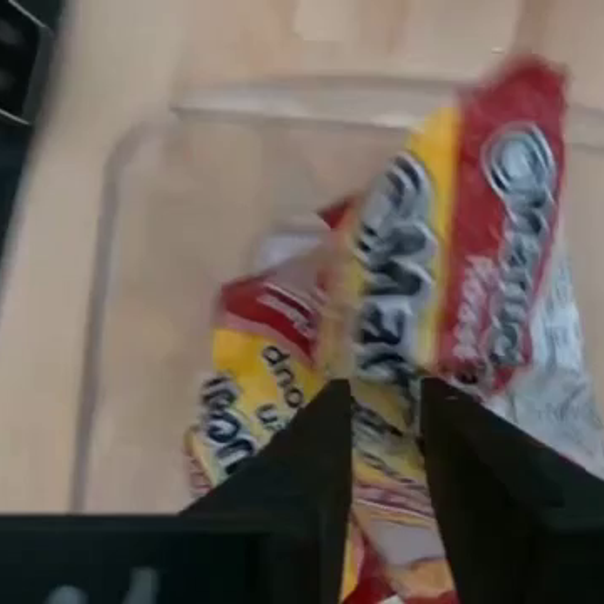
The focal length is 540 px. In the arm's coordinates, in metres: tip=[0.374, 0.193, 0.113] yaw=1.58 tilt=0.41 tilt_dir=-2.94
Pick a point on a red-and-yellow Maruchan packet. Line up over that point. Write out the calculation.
Red-and-yellow Maruchan packet: pixel (453, 277)
Where the gripper would land: (389, 361)
Error right in the image ≈ 0.012 m
Error up in the image ≈ 0.024 m
Image right, in the arm's axes = (cos(yaw), sin(yaw)) = (cos(1.58), sin(1.58)) = (-0.009, 1.000)
Image up, in the arm's axes = (-sin(yaw), cos(yaw)) = (-1.000, -0.009)
Move = error right * image right + error up * image up = 0.012 * (-0.009, 1.000) + 0.024 * (-1.000, -0.009) = (-0.024, 0.012) m
New position = tip + move = (0.374, 0.193) + (-0.024, 0.012) = (0.350, 0.205) m
Length of the move = sqrt((-0.024)^2 + 0.012^2) = 0.027 m
Already lined up (within 0.02 m)? 0.027 >= 0.02, so no
